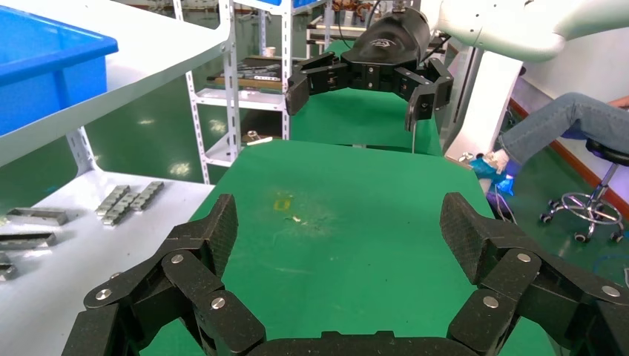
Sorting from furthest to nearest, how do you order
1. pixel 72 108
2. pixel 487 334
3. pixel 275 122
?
pixel 275 122, pixel 72 108, pixel 487 334

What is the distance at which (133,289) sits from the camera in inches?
3.74

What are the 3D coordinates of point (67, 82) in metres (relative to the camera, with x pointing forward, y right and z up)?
(0.305, -0.237, 0.095)

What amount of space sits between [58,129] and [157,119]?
2605 millimetres

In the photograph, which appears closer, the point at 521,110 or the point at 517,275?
the point at 517,275

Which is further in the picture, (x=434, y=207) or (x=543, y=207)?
(x=543, y=207)

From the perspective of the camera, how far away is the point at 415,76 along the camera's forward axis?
273 millimetres

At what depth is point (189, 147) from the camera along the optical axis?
229.3 centimetres

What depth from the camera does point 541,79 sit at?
8.988 ft

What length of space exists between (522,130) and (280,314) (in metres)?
1.633

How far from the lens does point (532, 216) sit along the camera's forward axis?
1960 millimetres

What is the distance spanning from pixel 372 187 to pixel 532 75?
2.985 metres

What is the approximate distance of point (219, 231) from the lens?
0.131 metres

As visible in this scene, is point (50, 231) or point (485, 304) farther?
point (50, 231)

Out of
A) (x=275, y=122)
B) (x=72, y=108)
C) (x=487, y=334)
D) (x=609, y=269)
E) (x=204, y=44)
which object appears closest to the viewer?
(x=487, y=334)

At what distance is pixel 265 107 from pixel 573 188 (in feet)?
7.319

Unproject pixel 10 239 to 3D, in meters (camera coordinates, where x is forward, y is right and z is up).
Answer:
(0.612, -0.584, -0.111)

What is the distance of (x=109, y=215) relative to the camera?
690 mm

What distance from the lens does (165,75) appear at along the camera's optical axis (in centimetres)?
45.1

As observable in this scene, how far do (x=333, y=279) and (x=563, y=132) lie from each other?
170.4 centimetres

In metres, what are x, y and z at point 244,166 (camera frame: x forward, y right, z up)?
(0.724, -0.159, 0.035)

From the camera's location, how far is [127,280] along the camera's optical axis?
99 mm

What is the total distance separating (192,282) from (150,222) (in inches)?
27.24
